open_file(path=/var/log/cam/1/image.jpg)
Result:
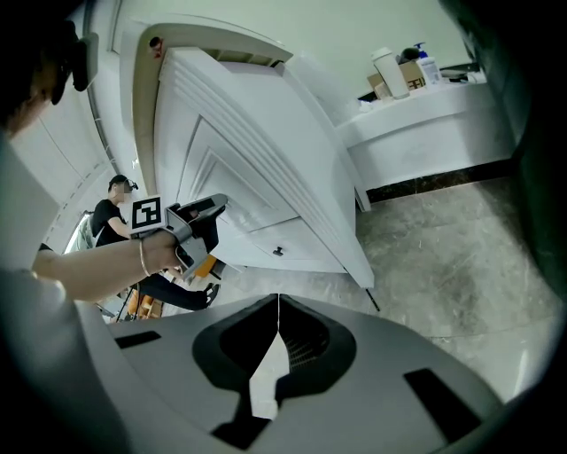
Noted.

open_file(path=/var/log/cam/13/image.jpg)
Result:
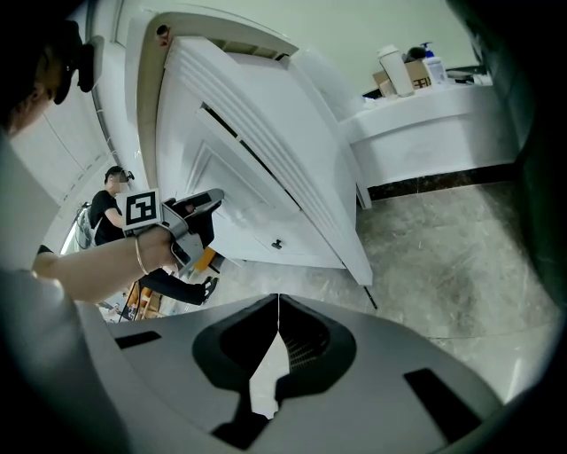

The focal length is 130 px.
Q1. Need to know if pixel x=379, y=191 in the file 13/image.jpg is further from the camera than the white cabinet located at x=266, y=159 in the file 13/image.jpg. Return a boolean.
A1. True

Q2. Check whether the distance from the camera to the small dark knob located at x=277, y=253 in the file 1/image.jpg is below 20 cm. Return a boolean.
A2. False

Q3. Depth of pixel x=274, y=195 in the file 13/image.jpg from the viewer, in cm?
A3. 22.7

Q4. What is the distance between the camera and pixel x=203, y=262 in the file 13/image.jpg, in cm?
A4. 116.9

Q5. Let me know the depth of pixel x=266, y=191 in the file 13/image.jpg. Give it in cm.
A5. 22.4

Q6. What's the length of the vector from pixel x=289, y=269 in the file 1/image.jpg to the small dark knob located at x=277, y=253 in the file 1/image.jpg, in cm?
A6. 19.4

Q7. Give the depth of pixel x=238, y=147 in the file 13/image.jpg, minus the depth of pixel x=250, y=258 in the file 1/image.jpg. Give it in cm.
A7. -46.0

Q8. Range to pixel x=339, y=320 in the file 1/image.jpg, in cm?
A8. 6.5

